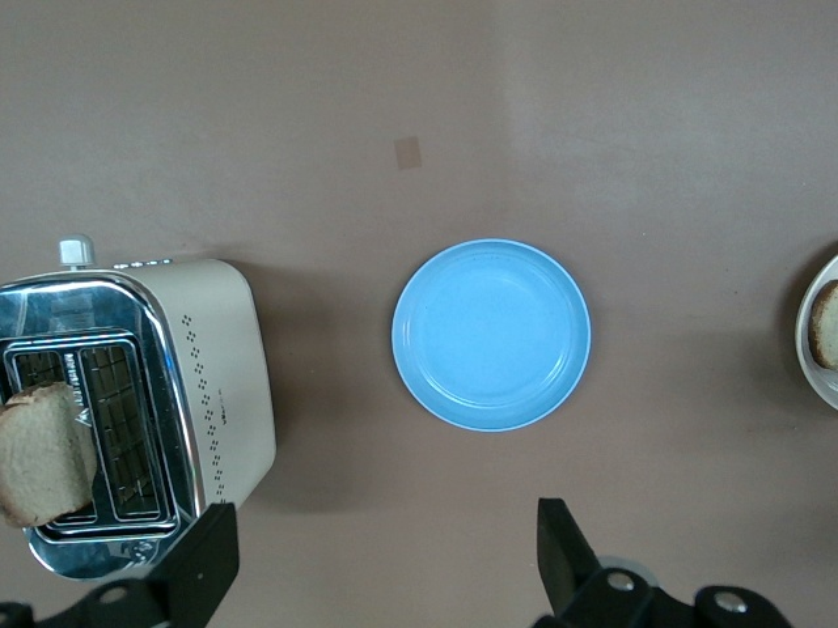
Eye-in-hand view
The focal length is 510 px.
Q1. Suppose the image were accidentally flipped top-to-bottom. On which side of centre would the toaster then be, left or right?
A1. left

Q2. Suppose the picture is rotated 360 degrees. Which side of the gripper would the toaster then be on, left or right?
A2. left

